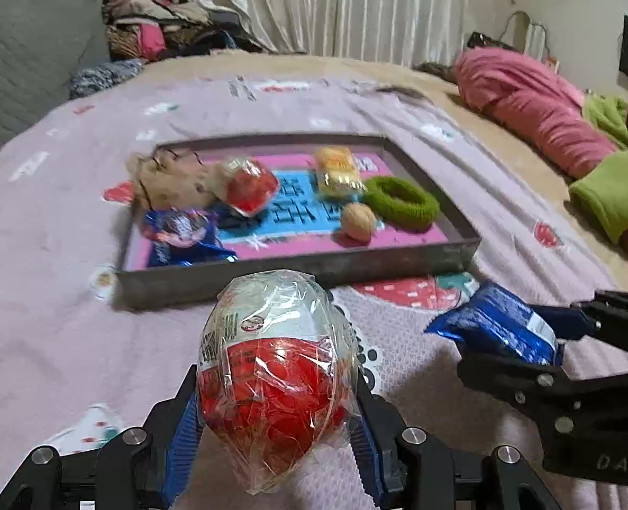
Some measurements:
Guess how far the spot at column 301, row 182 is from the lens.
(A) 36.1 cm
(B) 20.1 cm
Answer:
(A) 36.1 cm
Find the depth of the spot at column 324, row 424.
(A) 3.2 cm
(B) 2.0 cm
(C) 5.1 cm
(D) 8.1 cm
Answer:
(D) 8.1 cm
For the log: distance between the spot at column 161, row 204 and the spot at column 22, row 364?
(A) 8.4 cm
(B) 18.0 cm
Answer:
(B) 18.0 cm
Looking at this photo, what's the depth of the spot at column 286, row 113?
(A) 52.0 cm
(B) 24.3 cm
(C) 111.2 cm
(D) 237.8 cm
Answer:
(A) 52.0 cm
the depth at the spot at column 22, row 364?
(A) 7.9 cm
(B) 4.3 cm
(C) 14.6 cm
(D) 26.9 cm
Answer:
(C) 14.6 cm
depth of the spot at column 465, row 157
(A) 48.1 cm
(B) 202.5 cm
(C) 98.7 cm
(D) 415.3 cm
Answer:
(A) 48.1 cm
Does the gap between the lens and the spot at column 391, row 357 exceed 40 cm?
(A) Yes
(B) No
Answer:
(B) No
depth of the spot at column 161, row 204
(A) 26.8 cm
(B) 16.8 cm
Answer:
(A) 26.8 cm
